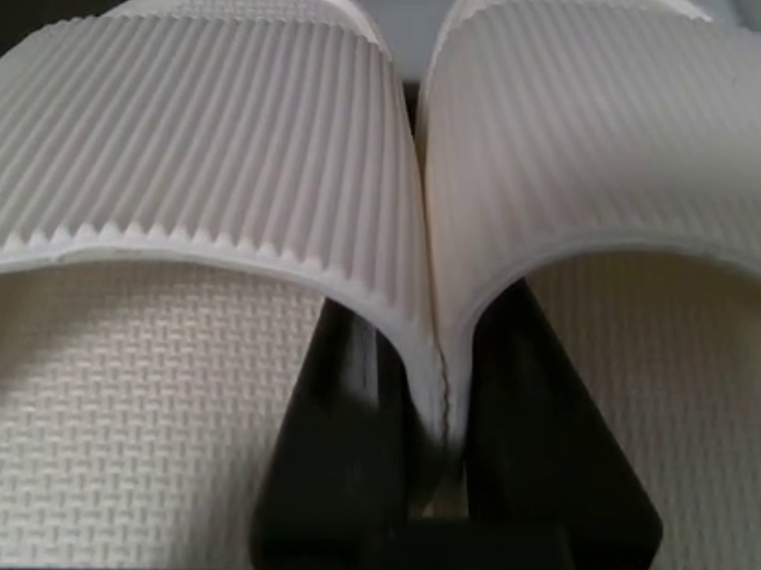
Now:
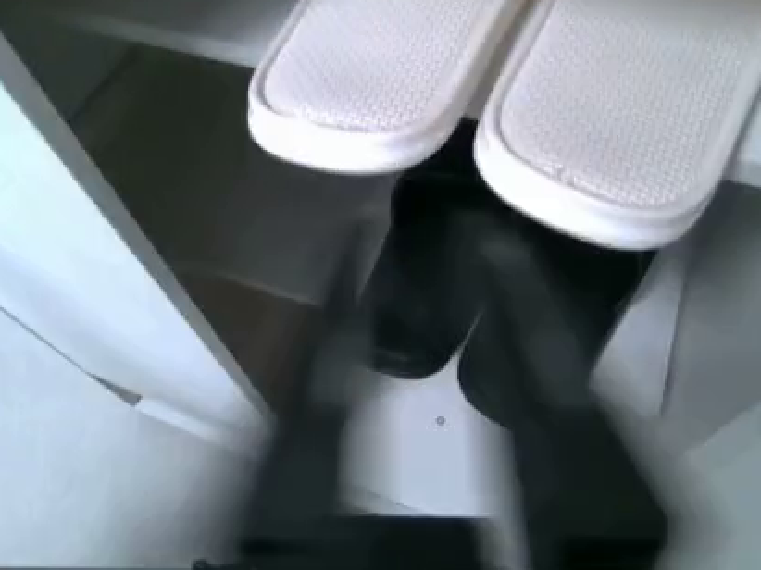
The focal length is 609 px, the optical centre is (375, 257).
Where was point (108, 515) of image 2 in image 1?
out of view
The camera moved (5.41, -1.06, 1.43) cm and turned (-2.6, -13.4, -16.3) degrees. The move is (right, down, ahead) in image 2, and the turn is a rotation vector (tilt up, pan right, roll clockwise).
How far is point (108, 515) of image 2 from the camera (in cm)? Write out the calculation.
Match in image 1: out of view, so can't triangulate
Depth by eye ≈ 74.2 cm
